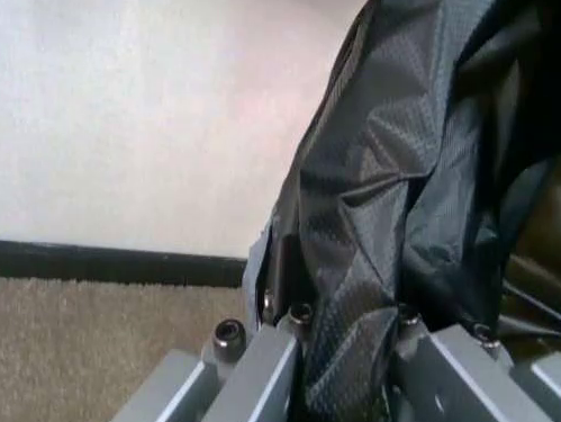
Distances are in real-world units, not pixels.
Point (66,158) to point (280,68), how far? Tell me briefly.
22.3 cm or so.
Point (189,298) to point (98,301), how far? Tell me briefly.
12.4 cm or so.
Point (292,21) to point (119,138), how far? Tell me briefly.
19.2 cm or so.
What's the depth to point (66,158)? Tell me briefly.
37.1 cm or so.
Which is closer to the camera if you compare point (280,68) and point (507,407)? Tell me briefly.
Point (507,407).
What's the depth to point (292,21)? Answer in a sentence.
Point (292,21) sits about 33.7 cm away.
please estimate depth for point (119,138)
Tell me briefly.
Around 37.3 cm.
